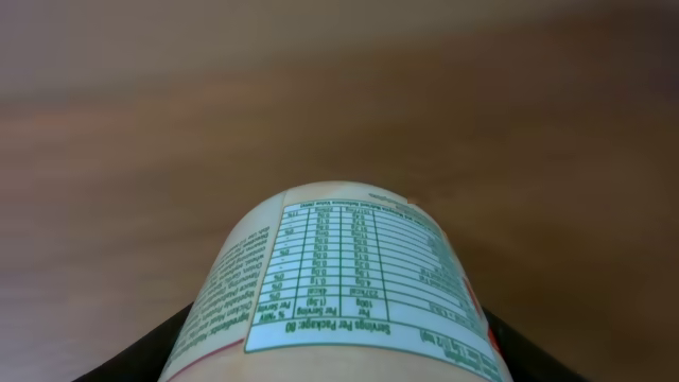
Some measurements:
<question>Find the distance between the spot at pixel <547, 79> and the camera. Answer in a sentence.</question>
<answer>The spot at pixel <547, 79> has a depth from the camera of 0.290m.</answer>
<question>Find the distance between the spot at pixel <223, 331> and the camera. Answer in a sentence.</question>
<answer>The spot at pixel <223, 331> has a depth from the camera of 0.061m.</answer>
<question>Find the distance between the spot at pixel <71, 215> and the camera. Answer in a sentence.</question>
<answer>The spot at pixel <71, 215> has a depth from the camera of 0.177m.</answer>
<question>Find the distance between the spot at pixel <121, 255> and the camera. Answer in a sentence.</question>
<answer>The spot at pixel <121, 255> has a depth from the camera of 0.171m.</answer>
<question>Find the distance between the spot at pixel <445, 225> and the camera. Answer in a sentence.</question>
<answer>The spot at pixel <445, 225> has a depth from the camera of 0.206m.</answer>
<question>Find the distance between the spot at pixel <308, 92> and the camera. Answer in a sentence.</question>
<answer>The spot at pixel <308, 92> has a depth from the camera of 0.243m.</answer>
